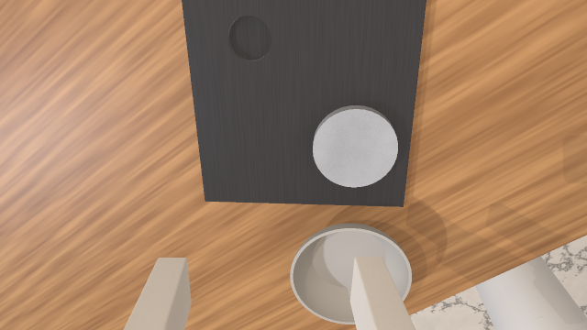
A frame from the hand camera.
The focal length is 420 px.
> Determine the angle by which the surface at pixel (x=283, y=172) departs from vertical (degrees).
90
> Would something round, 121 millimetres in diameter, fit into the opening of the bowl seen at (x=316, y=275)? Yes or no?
no
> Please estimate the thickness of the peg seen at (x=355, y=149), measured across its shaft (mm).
54
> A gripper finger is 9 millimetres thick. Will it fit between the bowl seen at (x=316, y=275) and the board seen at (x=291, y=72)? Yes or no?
yes
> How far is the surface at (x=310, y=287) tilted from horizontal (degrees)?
56
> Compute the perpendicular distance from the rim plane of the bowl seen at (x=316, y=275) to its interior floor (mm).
23
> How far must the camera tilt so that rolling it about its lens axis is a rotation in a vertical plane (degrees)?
65
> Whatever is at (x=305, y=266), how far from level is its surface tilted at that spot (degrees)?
50
